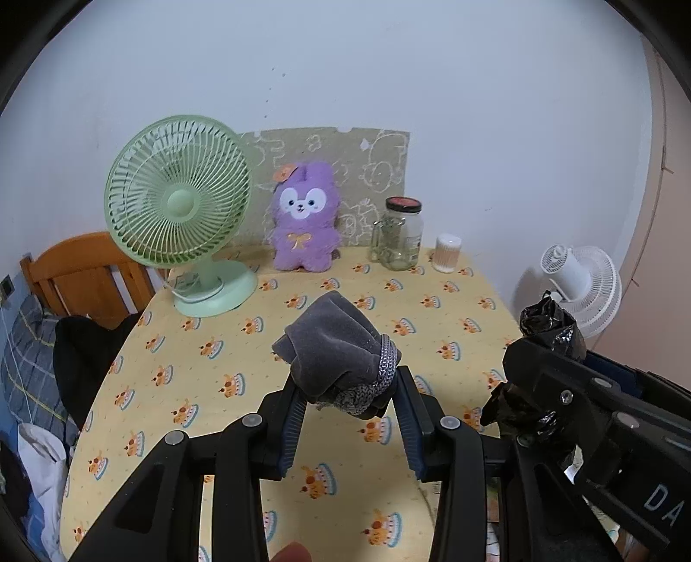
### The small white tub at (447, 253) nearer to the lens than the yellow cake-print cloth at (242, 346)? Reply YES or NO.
NO

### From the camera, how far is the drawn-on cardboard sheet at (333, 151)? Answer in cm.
It's roughly 49 cm from the lens.

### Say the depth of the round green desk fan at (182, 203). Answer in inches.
The depth is 10 in.

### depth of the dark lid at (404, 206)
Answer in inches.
It's about 18 in away.

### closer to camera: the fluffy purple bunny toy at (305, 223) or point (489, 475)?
Closer: point (489, 475)

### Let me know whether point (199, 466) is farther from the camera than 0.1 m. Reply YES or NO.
NO

